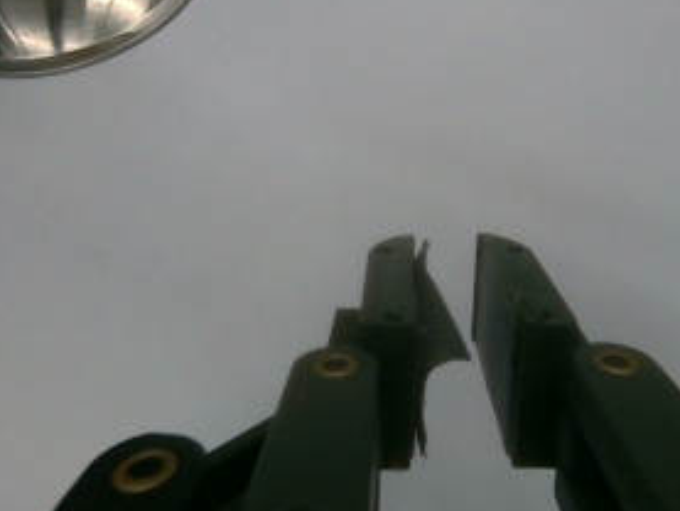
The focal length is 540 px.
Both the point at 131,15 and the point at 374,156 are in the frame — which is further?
the point at 131,15

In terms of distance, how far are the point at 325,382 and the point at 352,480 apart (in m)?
0.017

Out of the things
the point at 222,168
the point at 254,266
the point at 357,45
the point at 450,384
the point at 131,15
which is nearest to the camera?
the point at 450,384

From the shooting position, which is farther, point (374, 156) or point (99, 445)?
point (374, 156)

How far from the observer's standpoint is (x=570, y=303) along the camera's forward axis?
0.186m

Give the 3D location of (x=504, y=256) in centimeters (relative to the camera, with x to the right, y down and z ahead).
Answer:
(2.9, 0.0, 9.1)

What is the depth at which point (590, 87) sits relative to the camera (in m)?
0.228

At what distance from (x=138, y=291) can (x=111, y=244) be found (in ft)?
0.083

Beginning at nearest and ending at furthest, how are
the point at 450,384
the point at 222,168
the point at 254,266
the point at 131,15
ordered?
the point at 450,384
the point at 254,266
the point at 222,168
the point at 131,15

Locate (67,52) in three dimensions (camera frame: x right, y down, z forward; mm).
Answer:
(-132, -99, 272)

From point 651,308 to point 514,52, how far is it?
133mm

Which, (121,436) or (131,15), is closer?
(121,436)

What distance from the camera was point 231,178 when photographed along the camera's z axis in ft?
0.753

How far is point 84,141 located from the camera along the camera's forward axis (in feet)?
0.815

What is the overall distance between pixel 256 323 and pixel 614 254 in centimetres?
13.6

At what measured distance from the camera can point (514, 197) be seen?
8.19 inches

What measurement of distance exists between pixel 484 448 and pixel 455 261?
6.7 centimetres

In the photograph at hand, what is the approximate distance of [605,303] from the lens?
18.4cm

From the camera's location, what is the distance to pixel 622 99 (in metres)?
0.223

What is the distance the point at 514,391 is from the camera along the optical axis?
7.6cm

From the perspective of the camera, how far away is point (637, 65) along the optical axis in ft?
0.756

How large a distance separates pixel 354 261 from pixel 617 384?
14.5 cm

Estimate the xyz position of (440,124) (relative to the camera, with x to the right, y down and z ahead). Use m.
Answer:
(0.044, -0.057, 0.229)
